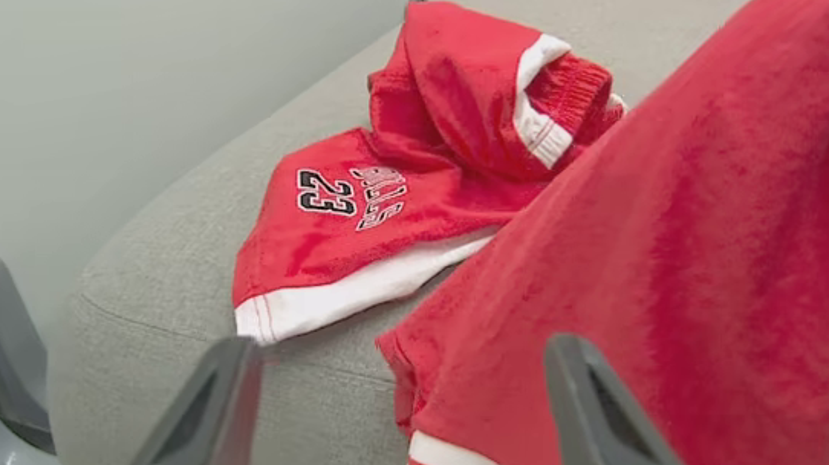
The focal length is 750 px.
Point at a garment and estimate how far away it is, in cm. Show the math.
Position in the image: (389, 201)
Edge pixels: (236, 323), (543, 33)
Apparent span = √((543 − 236)² + (323 − 33)²) = 422 px
Physical span ≈ 21.7 cm
Distance = focal length × physical span / apparent span = 750 × 21.7 / 422 = 38.6 cm
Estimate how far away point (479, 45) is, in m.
0.393
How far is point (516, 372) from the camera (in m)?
0.227
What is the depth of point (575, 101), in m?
0.389
